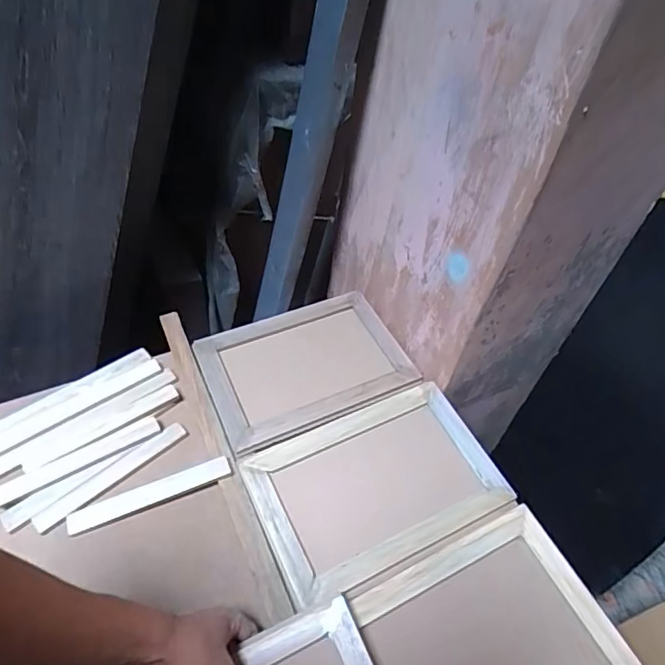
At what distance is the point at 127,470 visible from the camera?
2.268ft

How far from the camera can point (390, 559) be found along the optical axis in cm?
60.9

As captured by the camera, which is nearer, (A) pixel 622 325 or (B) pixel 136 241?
(A) pixel 622 325

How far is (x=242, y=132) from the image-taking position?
0.906 meters

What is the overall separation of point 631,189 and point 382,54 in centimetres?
36.2

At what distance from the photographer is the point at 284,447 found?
700 millimetres

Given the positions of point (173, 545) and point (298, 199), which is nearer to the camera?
point (173, 545)

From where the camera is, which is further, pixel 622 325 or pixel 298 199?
pixel 298 199

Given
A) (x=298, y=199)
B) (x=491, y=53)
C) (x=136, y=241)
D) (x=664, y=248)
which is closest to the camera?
(x=491, y=53)

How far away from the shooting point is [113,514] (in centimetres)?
65.9

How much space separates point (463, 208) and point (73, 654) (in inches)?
22.56

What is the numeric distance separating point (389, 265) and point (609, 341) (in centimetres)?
33.5

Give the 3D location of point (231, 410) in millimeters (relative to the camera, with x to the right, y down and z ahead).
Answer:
(-143, 111, 749)

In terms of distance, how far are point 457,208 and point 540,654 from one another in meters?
0.504

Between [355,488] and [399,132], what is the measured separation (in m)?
0.476

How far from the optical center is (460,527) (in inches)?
25.09

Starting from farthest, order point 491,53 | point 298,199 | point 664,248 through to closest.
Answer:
point 298,199, point 664,248, point 491,53

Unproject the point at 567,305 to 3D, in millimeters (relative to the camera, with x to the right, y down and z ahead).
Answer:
(327, -37, 732)

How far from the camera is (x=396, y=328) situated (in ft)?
2.798

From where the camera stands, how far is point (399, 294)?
2.695ft

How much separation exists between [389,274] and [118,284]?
1.846 feet

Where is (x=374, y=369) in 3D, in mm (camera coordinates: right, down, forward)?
(64, 56, 803)

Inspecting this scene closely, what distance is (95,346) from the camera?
3.034 ft
